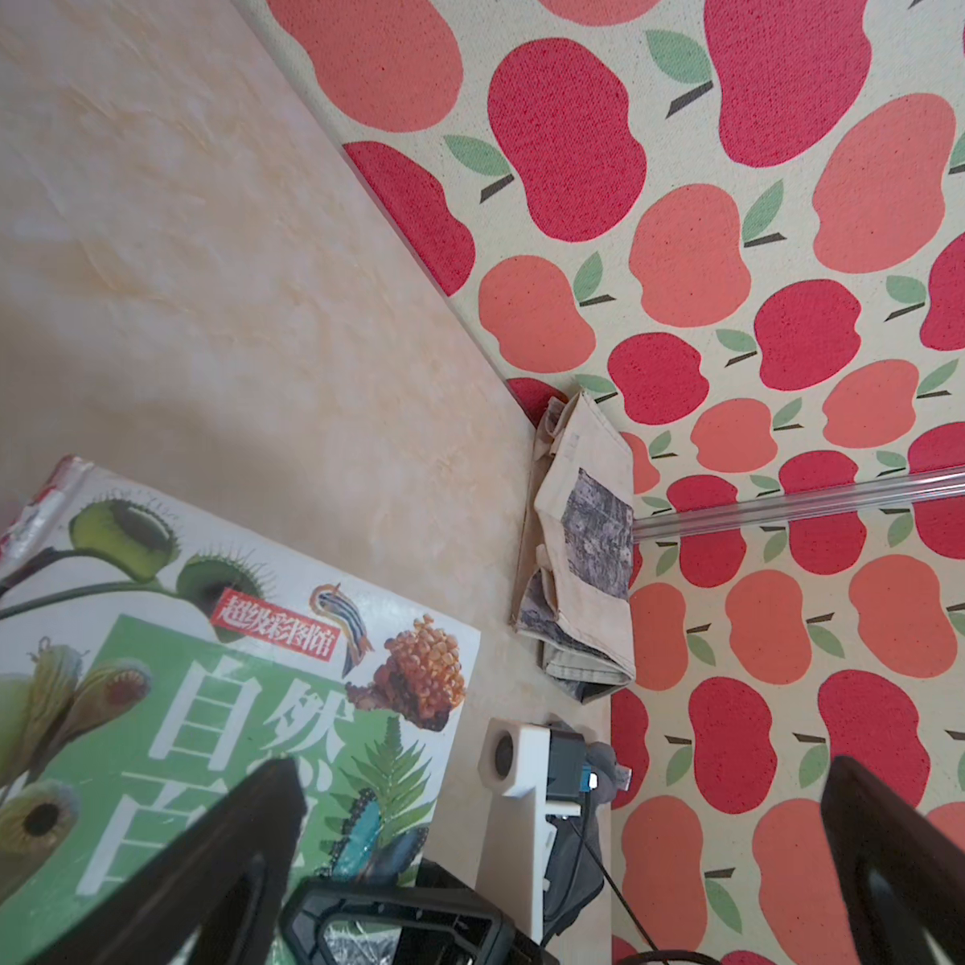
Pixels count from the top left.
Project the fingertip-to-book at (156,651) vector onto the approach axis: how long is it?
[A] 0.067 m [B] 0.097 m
A
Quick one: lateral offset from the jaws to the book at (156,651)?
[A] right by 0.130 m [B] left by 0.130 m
B
